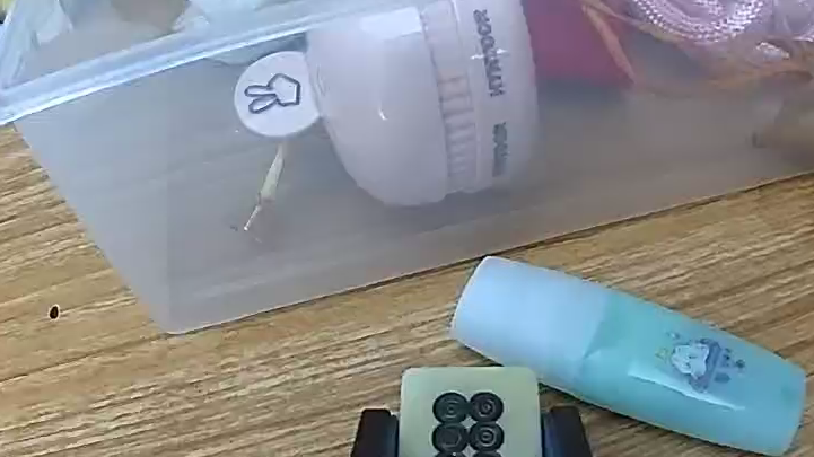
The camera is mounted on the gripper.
[request] Looking at the light blue tube located at x=628, y=354, how wide is it?
[reply] 2.2 cm
